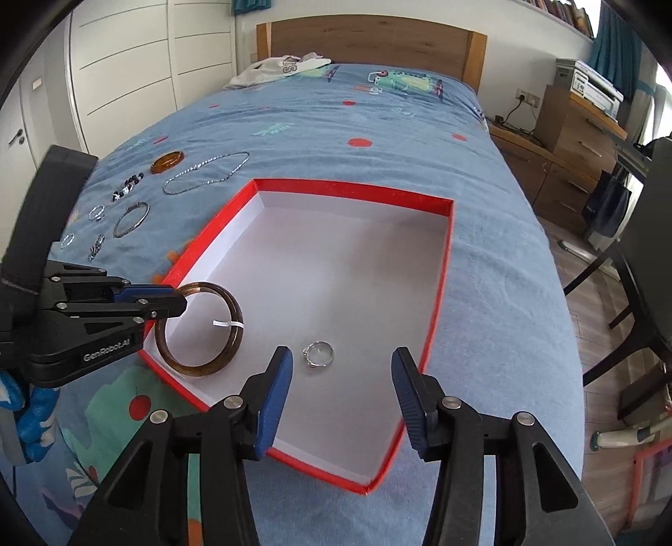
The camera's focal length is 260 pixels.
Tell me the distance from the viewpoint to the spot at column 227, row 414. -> 6.8 centimetres.
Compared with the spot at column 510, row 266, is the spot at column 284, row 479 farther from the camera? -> No.
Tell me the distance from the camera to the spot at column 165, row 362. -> 15.4 centimetres.
